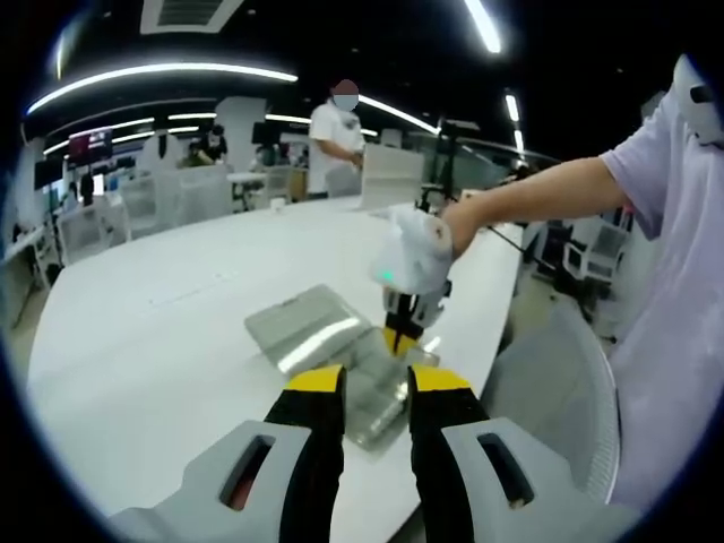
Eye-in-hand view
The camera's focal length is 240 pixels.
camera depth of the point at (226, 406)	233mm.
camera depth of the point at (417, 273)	207mm.
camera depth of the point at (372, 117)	4625mm.
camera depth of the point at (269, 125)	3166mm.
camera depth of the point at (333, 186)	1609mm.
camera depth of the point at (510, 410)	258mm.
